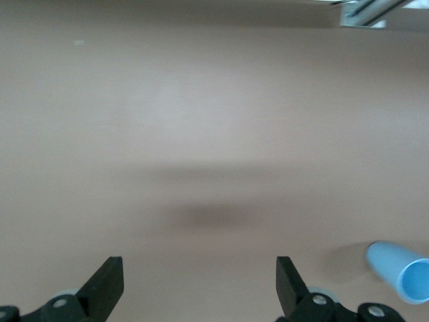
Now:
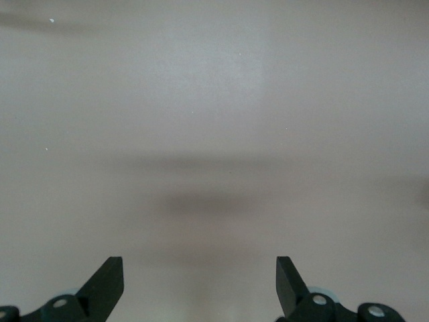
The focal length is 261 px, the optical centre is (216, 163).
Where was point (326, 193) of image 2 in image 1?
[219, 270]
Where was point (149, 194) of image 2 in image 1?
[17, 281]
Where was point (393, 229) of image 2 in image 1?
hidden
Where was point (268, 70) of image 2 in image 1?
[142, 144]
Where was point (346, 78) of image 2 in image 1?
[228, 149]
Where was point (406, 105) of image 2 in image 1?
[295, 174]
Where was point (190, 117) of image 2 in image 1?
[60, 195]
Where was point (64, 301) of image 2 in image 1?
on the gripper
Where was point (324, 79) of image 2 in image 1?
[204, 151]
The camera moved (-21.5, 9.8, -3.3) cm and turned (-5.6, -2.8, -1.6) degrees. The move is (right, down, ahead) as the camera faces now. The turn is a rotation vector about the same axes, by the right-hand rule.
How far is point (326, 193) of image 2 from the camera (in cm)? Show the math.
Same point in image 1: (219, 270)
Lens distortion: small
Without the rotation = (219, 270) rotated by (5.6, 2.8, 1.6) degrees = (229, 242)
Disparity in x = 229 − 326 = -97 px
Pixels from centre = 229 − 216 = 13 px
Depth = (focal length × move right − pixels from centre × move ahead) / disparity = (261 × (-21.5) − 13 × (-3.3)) / (-97) = (-5611.5 − (-42.9)) / (-97) = -5568.6 / (-97) = 57.4 cm
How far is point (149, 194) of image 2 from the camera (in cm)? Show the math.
Same point in image 1: (17, 281)
Lens distortion: small
Without the rotation = (17, 281) rotated by (5.6, 2.8, 1.6) degrees = (40, 243)
Disparity in x = 40 − 149 = -109 px
Pixels from centre = 40 − 216 = -176 px
Depth = (focal length × move right − pixels from centre × move ahead) / disparity = (261 × (-21.5) − (-176) × (-3.3)) / (-109) = (-5611.5 − 580.8) / (-109) = -6192.3 / (-109) = 56.8 cm
